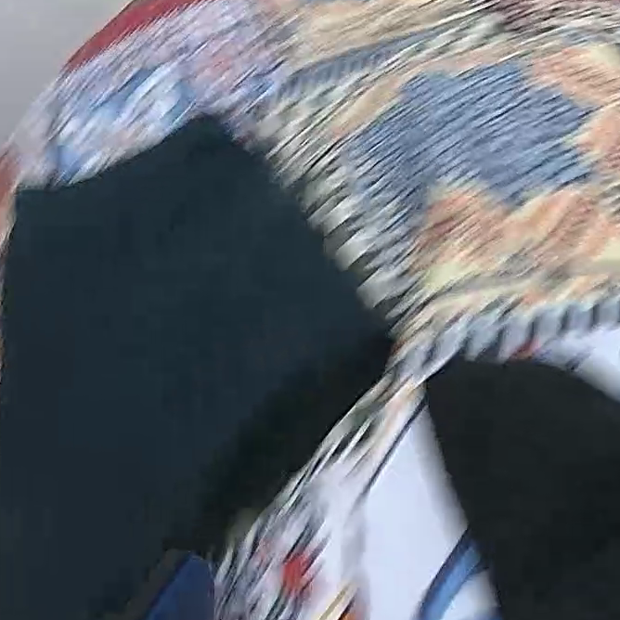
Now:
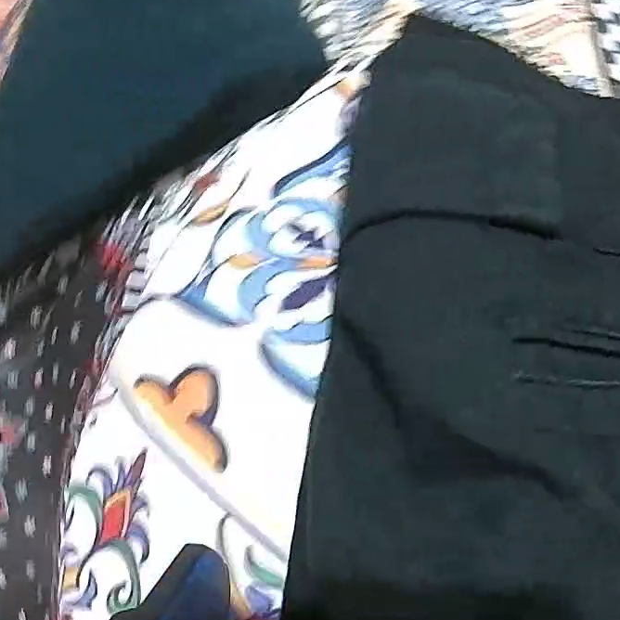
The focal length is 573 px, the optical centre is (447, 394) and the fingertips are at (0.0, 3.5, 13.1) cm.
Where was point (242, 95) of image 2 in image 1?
[292, 410]
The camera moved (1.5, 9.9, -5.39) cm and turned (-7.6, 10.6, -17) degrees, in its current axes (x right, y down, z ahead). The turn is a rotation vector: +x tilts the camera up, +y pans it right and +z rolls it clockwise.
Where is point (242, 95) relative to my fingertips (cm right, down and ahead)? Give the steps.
Match in image 1: (292, 410)
Lens distortion: too large to triangulate
Depth ≈ 22.5 cm
Right of the camera ≈ -9.4 cm
Down from the camera ≈ -13.8 cm
From the fingertips = (right, down, depth) - fingertips = (-9.4, -13.8, 22.5) - (0.0, 3.5, 13.1) = (-9.4, -17.3, 9.4) cm
Would the fingertips close on that exact spot? no
